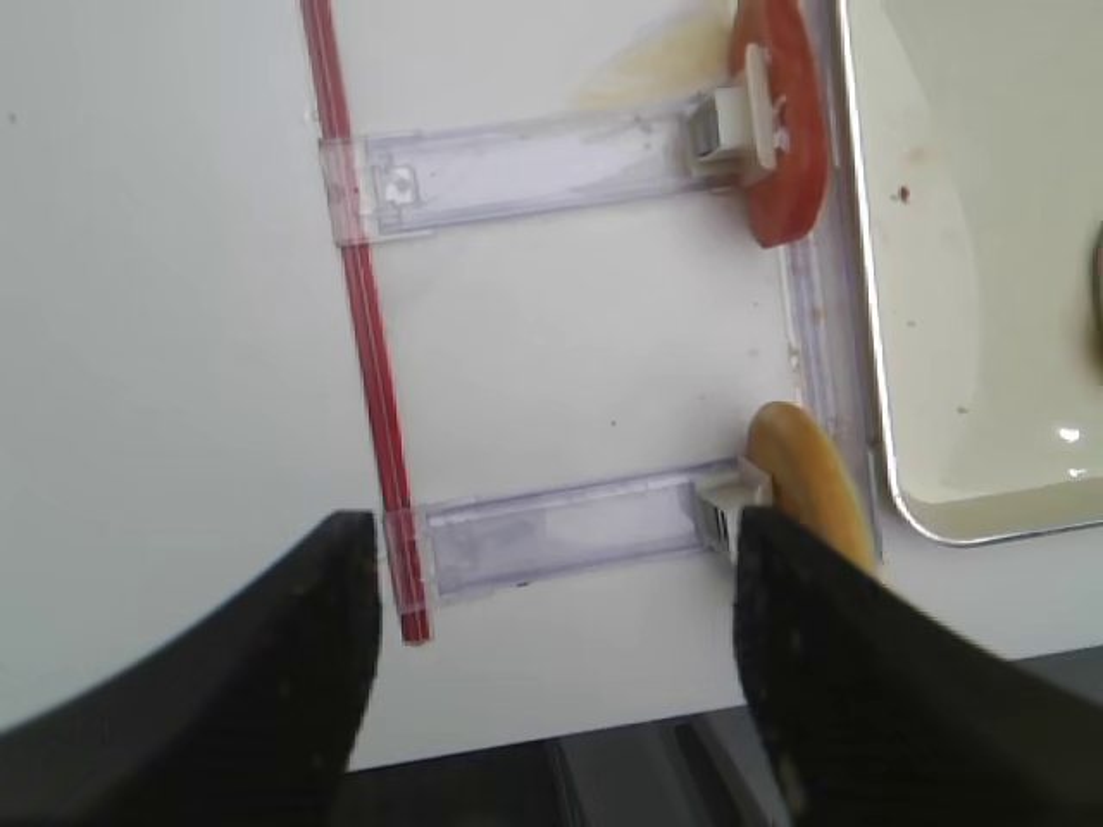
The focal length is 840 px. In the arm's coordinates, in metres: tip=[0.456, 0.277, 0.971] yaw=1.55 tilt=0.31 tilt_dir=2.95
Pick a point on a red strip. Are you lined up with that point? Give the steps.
Red strip: pixel (359, 329)
Going straight down, the gripper lands at: (523, 408)
Error right in the picture ≈ -0.061 m
Error up in the picture ≈ 0.031 m
Picture right, in the arm's axes = (cos(yaw), sin(yaw)) = (cos(1.55), sin(1.55)) = (0.021, 1.000)
Picture up, in the arm's axes = (-sin(yaw), cos(yaw)) = (-1.000, 0.021)
Move = error right × picture right + error up × picture up = -0.061 × (0.021, 1.000) + 0.031 × (-1.000, 0.021) = (-0.032, -0.060) m
Target = tip + move = (0.456, 0.277) + (-0.032, -0.060) = (0.424, 0.217) m
Length of the move = √((-0.032)² + (-0.060)²) = 0.068 m
Lined up (within 0.02 m)? 0.068 ≥ 0.02, so no
